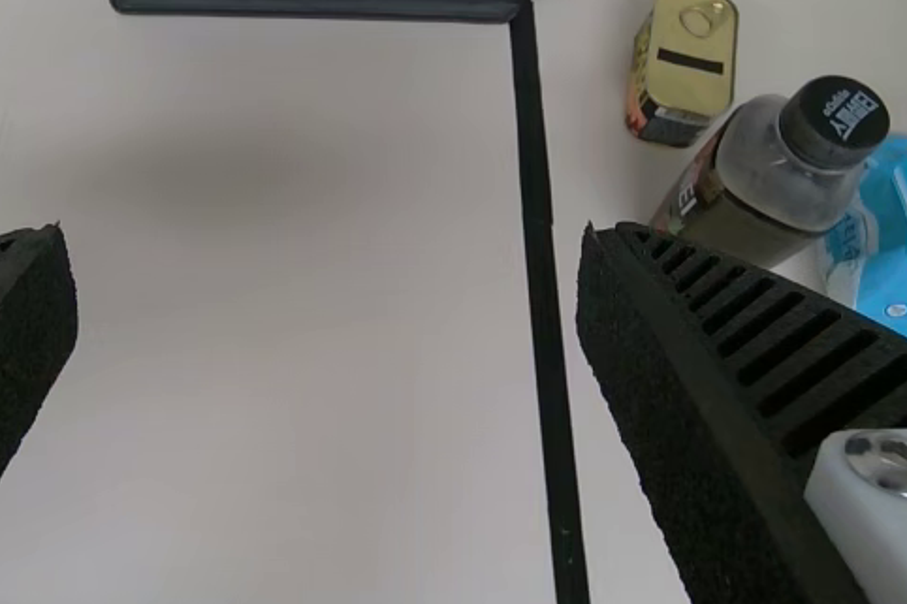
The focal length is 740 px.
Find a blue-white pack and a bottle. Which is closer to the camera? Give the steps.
Blue-white pack: pixel (898, 260), depth: about 40.7 cm
Bottle: pixel (768, 185), depth: about 34.2 cm
Compare the depths: 34.2 < 40.7
Closer: bottle
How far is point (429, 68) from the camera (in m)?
0.519
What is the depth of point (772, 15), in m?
0.544
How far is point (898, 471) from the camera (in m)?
0.062
